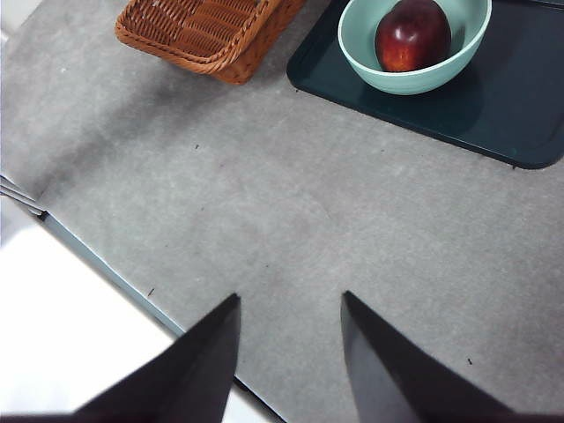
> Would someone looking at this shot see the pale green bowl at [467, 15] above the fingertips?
yes
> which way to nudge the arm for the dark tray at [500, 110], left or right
right
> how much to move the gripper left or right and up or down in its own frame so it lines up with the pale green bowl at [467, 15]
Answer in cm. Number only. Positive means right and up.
[14.8, 10.3]
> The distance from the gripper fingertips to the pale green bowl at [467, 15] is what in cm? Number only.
31.9
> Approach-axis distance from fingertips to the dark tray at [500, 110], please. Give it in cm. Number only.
22.8
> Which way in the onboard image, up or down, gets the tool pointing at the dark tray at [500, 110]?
up
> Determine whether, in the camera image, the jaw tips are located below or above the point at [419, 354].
above
